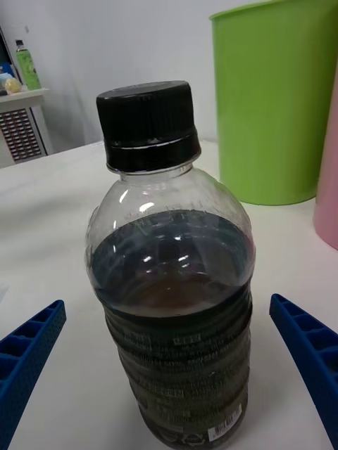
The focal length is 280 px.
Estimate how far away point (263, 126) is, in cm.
32.3
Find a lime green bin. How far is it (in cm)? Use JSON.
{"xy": [274, 79], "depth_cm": 29.0}
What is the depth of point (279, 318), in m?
0.135
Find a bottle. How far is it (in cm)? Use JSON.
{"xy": [172, 266], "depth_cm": 8.8}
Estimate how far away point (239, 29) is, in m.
0.283
